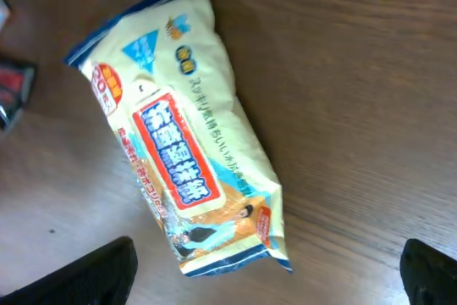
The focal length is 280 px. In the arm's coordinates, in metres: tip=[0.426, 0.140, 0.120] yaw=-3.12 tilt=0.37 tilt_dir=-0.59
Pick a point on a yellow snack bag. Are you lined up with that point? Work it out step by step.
Yellow snack bag: at (189, 161)
Where the gripper would land: (318, 162)
Offset right in the picture ≈ -0.090 m
Offset up in the picture ≈ 0.003 m
Picture right, in the arm's axes = (cos(yaw), sin(yaw)) = (cos(-3.12), sin(-3.12)) = (-1.000, -0.022)
Picture up, in the arm's axes = (-sin(yaw), cos(yaw)) = (0.022, -1.000)
Move = offset right * picture right + offset up * picture up = -0.090 * (-1.000, -0.022) + 0.003 * (0.022, -1.000) = (0.090, -0.001) m
New position = tip + move = (0.426, 0.140) + (0.090, -0.001) = (0.516, 0.139) m
Distance to move = sqrt(0.090^2 + (-0.001)^2) = 0.090 m
Lined up (within 0.02 m)? 0.090 >= 0.02, so no
